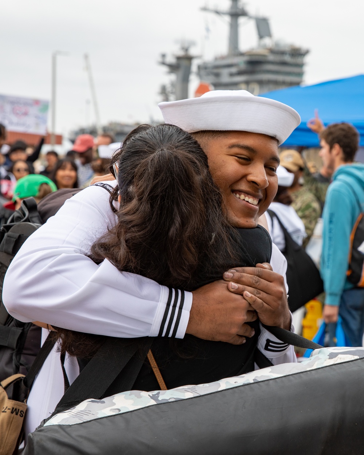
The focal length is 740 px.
* **camera-nearest of the teal sweatshirt sleeve at (336,242) and the white sailor hat at (231,113):** The white sailor hat
* **true length of the white sailor hat at (231,113):** 0.30 m
* **d(the teal sweatshirt sleeve at (336,242), the white dress uniform cuff at (172,313)):** 1.68 m
